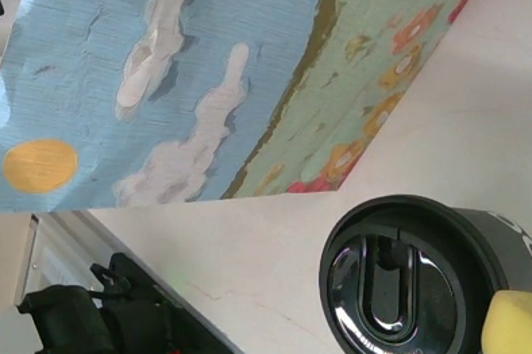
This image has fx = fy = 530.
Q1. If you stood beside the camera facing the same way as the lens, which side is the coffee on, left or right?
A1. Right.

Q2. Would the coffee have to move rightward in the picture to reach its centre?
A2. No.

